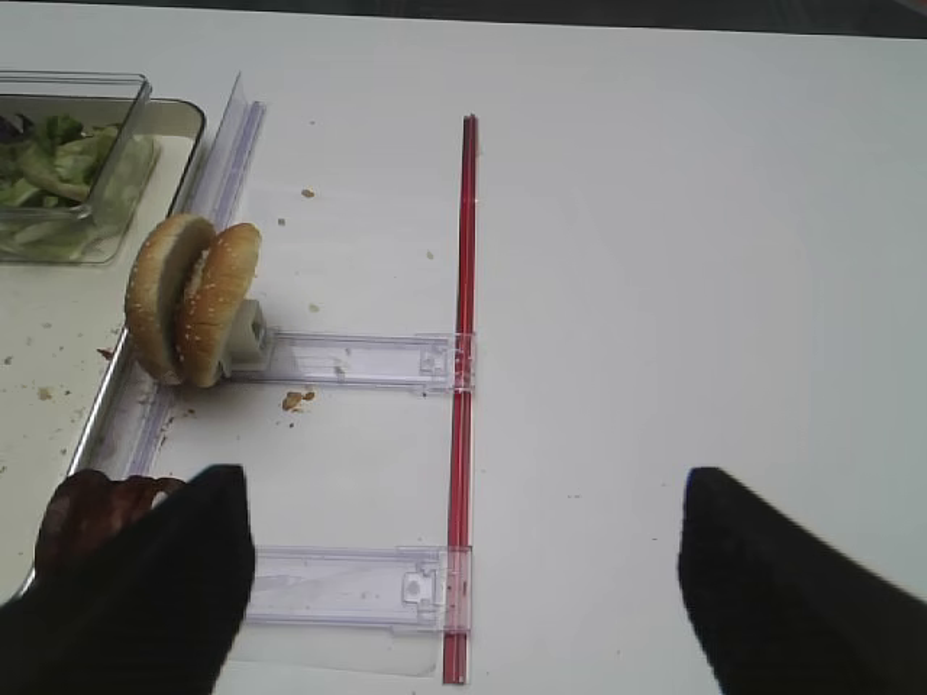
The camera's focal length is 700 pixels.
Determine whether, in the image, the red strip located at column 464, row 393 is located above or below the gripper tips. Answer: above
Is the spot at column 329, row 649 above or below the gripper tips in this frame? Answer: below
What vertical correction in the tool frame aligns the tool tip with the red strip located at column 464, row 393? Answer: 4.2 inches down
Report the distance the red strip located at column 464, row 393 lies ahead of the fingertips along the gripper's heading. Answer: 10.1 inches
